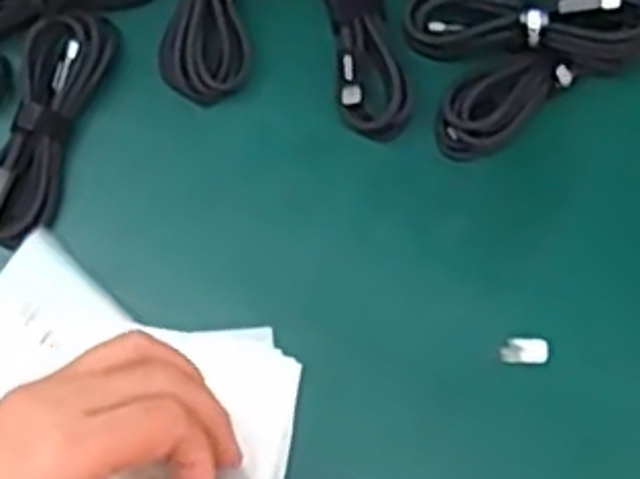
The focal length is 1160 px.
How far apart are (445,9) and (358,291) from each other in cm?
13.4

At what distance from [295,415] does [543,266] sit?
133 millimetres

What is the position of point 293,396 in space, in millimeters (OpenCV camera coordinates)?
(-12, 70, 515)

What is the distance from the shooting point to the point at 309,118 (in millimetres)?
542

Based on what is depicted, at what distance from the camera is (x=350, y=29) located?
0.541m

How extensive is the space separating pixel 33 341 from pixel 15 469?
4.84 inches

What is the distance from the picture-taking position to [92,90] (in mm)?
536

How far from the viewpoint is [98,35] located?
52.9cm

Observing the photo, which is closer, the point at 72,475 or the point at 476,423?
the point at 72,475

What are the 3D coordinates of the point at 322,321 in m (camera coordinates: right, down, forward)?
(0.001, 0.037, 0.522)

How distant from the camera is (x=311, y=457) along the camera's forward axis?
0.512 meters

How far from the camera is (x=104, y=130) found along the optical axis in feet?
1.805

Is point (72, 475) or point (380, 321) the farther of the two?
point (380, 321)

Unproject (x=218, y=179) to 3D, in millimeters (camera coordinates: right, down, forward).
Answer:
(-48, -28, 543)

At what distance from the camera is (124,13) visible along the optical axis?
1.801ft

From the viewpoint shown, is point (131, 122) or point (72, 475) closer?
point (72, 475)

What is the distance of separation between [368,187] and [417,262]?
0.041m

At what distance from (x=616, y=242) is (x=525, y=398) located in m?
0.084

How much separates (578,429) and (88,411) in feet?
0.761

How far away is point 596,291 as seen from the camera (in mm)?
536

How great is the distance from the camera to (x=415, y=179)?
53.8cm
